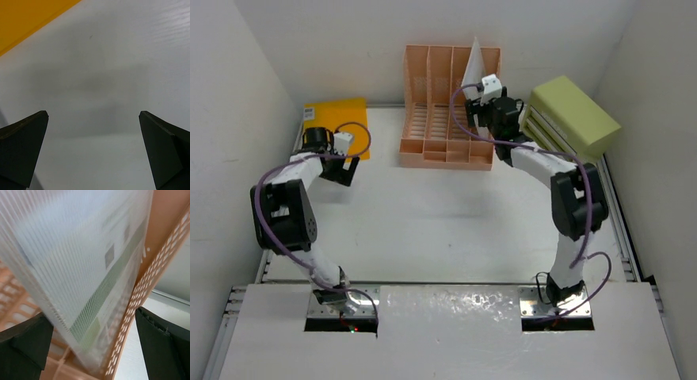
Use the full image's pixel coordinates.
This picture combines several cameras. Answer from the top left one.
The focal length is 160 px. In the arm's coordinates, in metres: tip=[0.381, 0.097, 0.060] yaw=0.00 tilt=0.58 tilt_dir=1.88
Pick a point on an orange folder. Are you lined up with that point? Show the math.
Orange folder: at (11, 23)
Where the gripper would land: (103, 95)
Offset right in the picture: about -0.117 m
Offset up in the picture: about 0.089 m
Picture right, in the arm's axes = (cos(yaw), sin(yaw)) = (cos(0.00), sin(0.00)) = (1.000, 0.000)
Picture up, in the arm's axes = (-sin(yaw), cos(yaw)) = (0.000, 1.000)
Move = offset right * picture right + offset up * picture up = -0.117 * (1.000, 0.000) + 0.089 * (0.000, 1.000) = (-0.117, 0.089) m
New position = tip + move = (0.381, 0.097) + (-0.117, 0.089) = (0.264, 0.186) m
Distance to move = sqrt((-0.117)^2 + 0.089^2) = 0.147 m
Lined up (within 0.02 m)? 0.147 >= 0.02, so no
